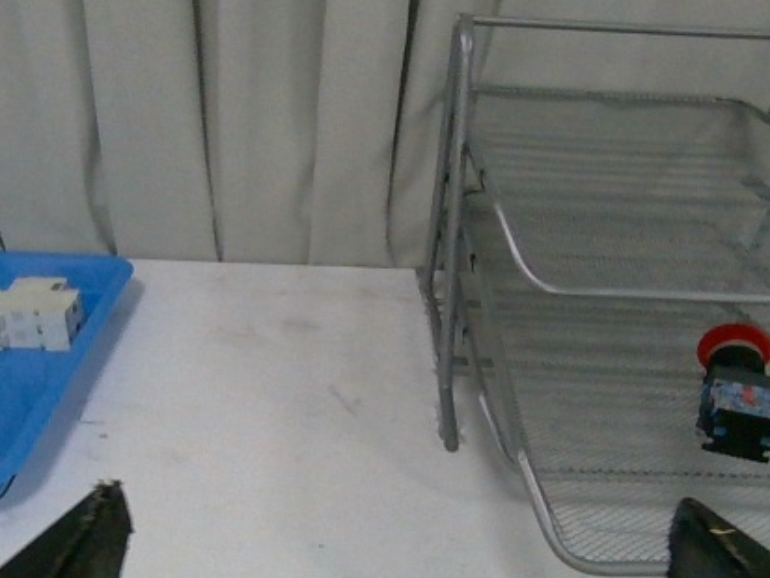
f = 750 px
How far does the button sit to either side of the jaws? right by 20.7 cm
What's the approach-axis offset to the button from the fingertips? 23.1 cm
